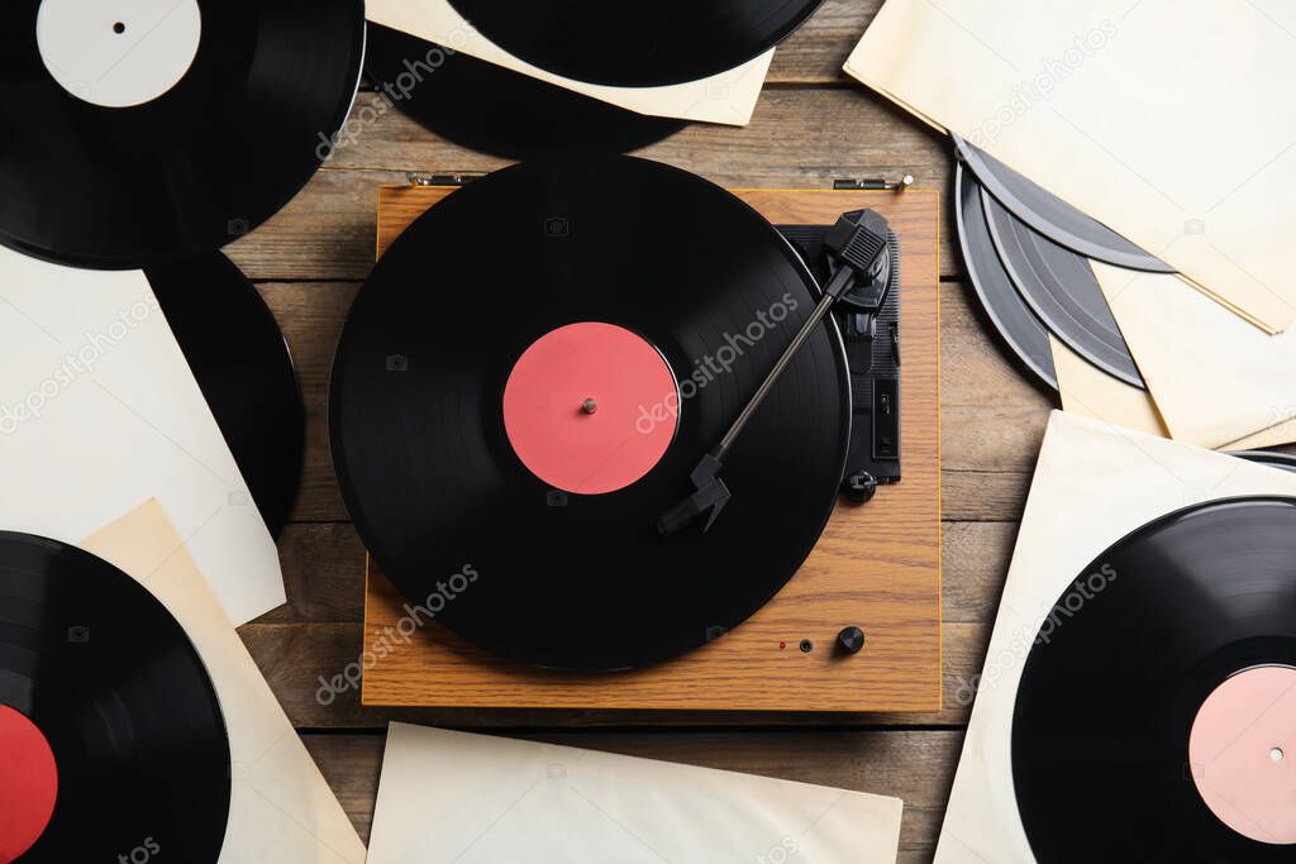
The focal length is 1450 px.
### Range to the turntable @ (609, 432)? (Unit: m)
0.842

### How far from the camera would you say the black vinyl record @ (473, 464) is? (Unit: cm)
84.0

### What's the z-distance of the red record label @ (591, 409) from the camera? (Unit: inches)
33.0

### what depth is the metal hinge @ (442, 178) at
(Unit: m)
0.908

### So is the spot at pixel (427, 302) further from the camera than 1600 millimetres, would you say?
No

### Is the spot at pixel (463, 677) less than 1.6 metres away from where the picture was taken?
Yes

